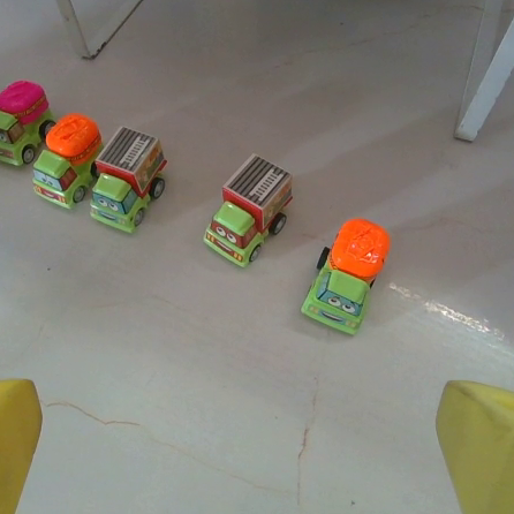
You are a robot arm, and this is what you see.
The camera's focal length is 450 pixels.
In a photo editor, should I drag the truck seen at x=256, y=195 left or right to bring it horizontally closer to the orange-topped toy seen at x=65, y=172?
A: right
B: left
B
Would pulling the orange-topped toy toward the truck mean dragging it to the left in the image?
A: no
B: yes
A
